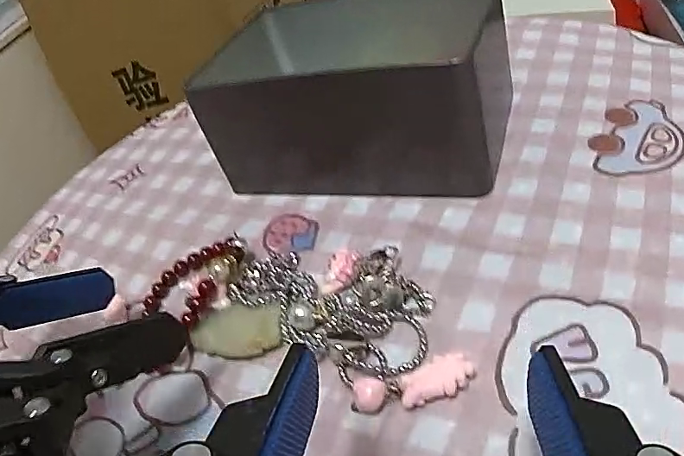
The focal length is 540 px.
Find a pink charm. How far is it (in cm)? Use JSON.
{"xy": [447, 372], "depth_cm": 17.2}
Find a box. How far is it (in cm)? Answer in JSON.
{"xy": [141, 9], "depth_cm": 74.2}
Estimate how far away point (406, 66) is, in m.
0.196
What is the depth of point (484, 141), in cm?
21.9
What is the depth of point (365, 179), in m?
0.243
